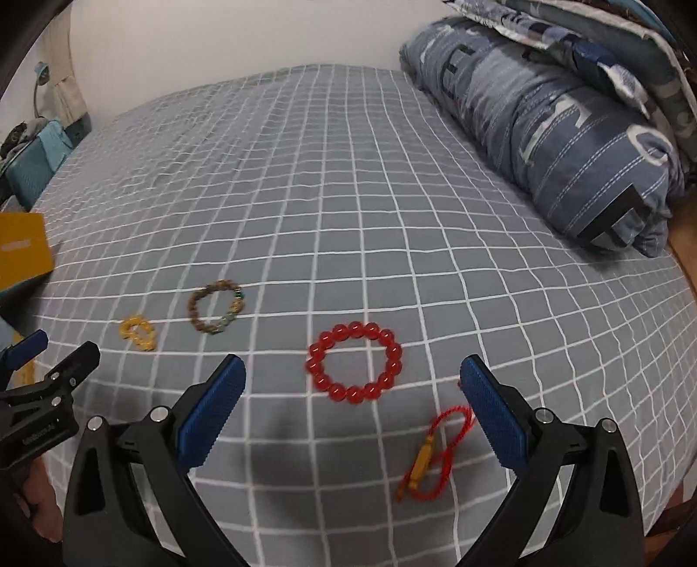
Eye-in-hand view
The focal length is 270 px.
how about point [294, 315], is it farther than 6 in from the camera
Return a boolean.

true

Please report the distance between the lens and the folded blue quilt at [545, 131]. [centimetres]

I'd say 26.3 cm.

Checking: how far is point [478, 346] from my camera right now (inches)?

The depth is 8.3 in.

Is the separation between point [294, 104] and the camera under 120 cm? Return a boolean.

true

